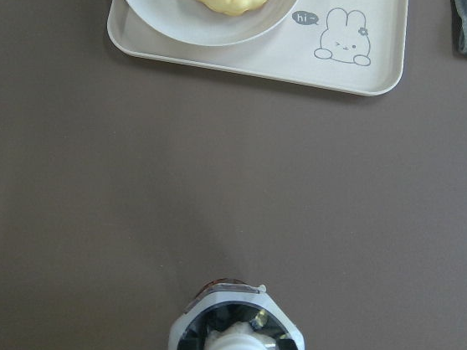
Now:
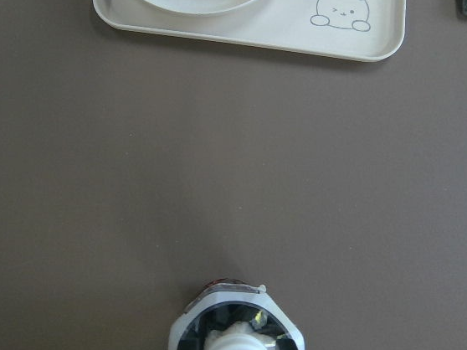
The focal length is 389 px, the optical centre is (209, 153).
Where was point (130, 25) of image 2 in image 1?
[142, 52]
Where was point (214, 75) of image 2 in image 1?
[221, 104]
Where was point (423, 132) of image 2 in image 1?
[418, 165]
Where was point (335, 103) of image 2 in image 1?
[335, 134]
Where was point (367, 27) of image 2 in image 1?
[368, 61]
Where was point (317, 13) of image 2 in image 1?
[321, 47]
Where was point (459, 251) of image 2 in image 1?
[447, 280]
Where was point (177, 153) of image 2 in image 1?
[183, 178]
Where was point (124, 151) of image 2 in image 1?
[133, 175]
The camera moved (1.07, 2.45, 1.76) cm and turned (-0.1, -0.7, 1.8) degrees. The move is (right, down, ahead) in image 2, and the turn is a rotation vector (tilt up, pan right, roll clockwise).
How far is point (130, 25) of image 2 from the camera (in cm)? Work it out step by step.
Match in image 1: (142, 52)
Lens distortion: small
With the camera's turn undone = (142, 52) rotated by (0.1, 0.7, -1.8) degrees = (144, 54)
Shift in y = 54 - 25 = 29 px
Pixels from centre = 54 - 153 = -99 px
Depth = (focal length * move down - pixels from centre * move ahead) / shift = (389 * 2.45 - (-99) * 1.76) / 29 = (953.05 - (-174.24)) / 29 = 1127.29 / 29 = 38.9 cm
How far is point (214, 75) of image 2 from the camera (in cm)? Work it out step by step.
Match in image 1: (221, 104)
Lens distortion: small
With the camera's turn undone = (221, 104) rotated by (0.1, 0.7, -1.8) degrees = (224, 103)
Shift in y = 103 - 75 = 28 px
Pixels from centre = 103 - 153 = -50 px
Depth = (focal length * move down - pixels from centre * move ahead) / shift = (389 * 2.45 - (-50) * 1.76) / 28 = (953.05 - (-88)) / 28 = 1041.05 / 28 = 37.2 cm
